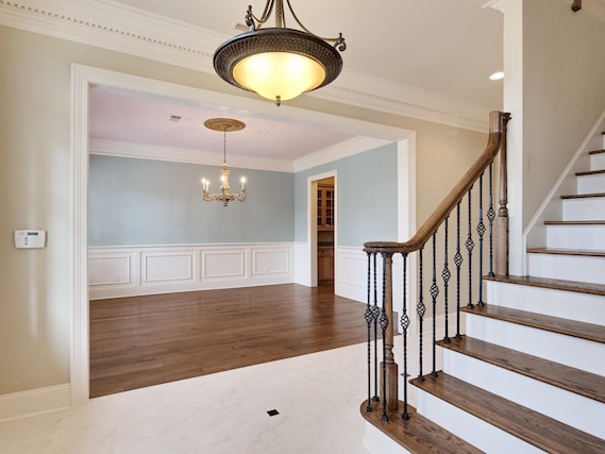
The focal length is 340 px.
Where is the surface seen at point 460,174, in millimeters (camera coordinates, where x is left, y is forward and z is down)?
(-2012, 4336, -663)

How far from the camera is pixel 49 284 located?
7.53ft

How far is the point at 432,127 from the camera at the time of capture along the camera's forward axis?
4107mm

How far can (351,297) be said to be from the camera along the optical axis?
5.96m

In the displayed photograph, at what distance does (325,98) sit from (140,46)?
1640 millimetres

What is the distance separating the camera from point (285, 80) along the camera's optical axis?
162 centimetres

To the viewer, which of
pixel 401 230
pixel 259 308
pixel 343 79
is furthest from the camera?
pixel 259 308

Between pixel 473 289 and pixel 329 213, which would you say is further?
pixel 329 213

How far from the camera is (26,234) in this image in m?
2.22

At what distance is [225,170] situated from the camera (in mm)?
5361

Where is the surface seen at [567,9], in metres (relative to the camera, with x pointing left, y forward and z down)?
(-1.94, 2.50, -1.59)

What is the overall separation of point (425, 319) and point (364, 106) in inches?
98.6

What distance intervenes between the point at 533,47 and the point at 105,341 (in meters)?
4.59

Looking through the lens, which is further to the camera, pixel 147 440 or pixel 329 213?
pixel 329 213

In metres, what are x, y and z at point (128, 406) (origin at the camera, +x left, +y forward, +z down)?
(1.20, 2.35, 1.23)

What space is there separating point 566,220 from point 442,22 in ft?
5.69

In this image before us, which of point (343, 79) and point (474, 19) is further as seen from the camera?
point (343, 79)

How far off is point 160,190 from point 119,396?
4.49 meters

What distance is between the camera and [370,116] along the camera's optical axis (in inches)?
144

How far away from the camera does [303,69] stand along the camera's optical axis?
62.2 inches

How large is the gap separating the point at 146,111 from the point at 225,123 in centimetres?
102

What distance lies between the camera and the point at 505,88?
2.33m

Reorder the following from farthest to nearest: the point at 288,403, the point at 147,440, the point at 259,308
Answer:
the point at 259,308, the point at 288,403, the point at 147,440
